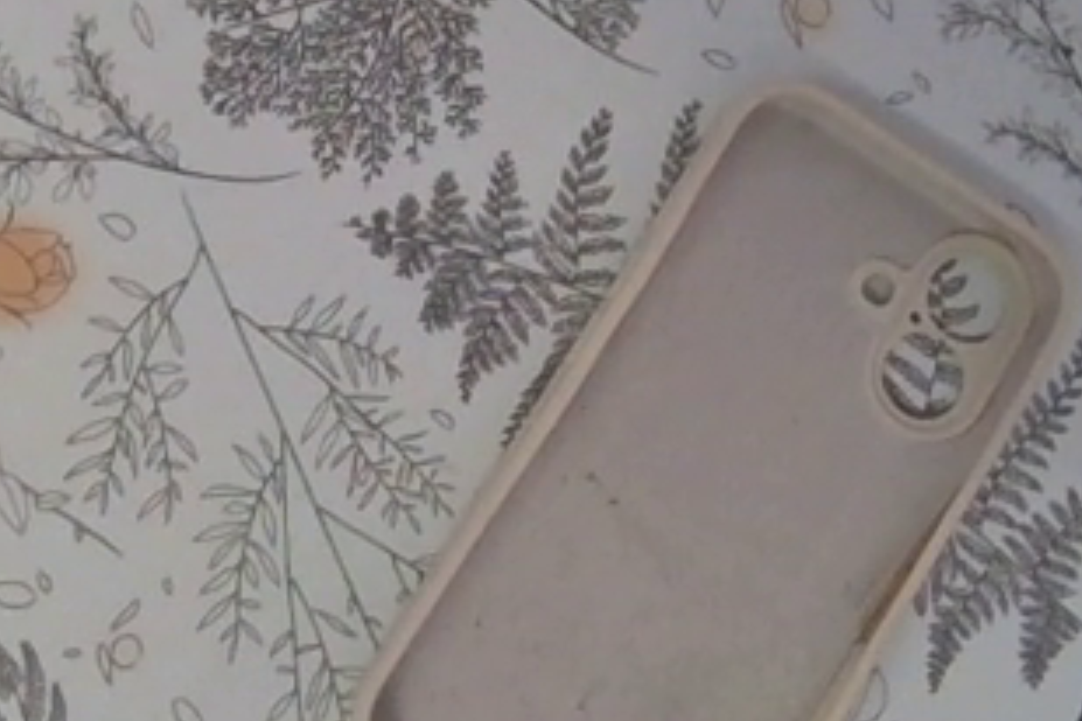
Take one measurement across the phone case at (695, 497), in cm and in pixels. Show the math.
Actual size ≈ 7.6 cm
Edges: (544, 400), (886, 619)
Size in pixels = √((886 − 544)² + (619 − 400)²) = 406 px
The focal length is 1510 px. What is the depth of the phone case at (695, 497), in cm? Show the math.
Distance = focal length × actual size / size in pixels = 1510 × 7.6 / 406 = 28.3 cm
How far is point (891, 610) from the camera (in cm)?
27.6
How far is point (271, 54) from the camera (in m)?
0.290
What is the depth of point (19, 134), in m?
0.286
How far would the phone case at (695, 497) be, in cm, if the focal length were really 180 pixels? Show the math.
Distance = focal length × actual size / size in pixels = 180 × 7.6 / 406 = 3.4 cm
